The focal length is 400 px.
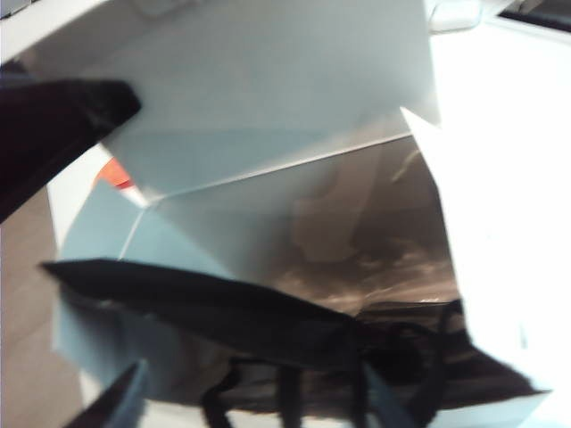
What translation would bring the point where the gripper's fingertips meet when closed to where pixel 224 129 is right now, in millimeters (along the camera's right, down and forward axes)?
(-14, -66, 45)

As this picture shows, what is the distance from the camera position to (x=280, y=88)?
129mm

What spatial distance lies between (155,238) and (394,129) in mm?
103

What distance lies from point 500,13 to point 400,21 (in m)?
0.45

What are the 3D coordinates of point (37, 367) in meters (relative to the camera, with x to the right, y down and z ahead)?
(-0.863, 0.531, 1.389)

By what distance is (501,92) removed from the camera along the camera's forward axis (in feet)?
1.26

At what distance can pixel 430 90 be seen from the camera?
129 mm

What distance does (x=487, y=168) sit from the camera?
335 millimetres

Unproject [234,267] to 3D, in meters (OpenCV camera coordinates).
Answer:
(-0.029, 0.029, 0.209)

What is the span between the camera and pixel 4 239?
2.02 meters

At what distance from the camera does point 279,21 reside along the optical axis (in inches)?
4.44

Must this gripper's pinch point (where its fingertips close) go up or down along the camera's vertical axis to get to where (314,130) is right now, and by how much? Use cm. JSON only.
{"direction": "up", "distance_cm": 6.6}

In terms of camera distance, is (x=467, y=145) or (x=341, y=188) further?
(x=467, y=145)

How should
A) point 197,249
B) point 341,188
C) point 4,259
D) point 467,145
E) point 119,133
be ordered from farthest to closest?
point 4,259, point 467,145, point 197,249, point 341,188, point 119,133

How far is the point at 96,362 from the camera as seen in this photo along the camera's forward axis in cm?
12.9

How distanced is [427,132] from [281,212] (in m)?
0.07

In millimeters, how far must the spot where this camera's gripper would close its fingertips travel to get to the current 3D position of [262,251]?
107

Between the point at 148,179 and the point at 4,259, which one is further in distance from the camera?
the point at 4,259

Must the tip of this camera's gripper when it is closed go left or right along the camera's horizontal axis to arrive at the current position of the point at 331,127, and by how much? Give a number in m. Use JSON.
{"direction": "right", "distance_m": 0.023}

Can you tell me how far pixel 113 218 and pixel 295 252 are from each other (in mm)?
88

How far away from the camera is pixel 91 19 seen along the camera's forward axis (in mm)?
104

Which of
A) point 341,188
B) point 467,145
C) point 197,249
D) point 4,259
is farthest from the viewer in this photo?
point 4,259

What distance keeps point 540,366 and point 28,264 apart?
2.04 meters

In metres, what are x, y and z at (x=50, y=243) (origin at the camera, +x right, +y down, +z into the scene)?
(-1.086, 0.141, 1.844)

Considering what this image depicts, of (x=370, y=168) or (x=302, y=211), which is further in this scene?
(x=302, y=211)

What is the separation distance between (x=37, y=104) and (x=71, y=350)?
0.08 m

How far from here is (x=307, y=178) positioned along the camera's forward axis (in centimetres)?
15.9
